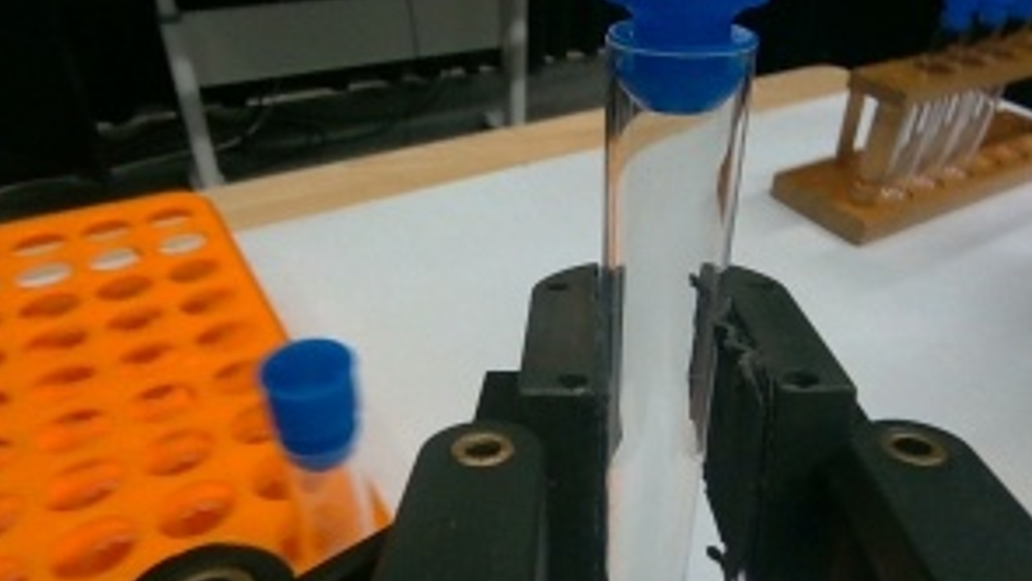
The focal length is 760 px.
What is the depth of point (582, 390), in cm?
7.8
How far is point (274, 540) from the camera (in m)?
0.180
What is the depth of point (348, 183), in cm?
47.6
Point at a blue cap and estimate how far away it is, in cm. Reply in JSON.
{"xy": [309, 365], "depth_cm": 12.9}
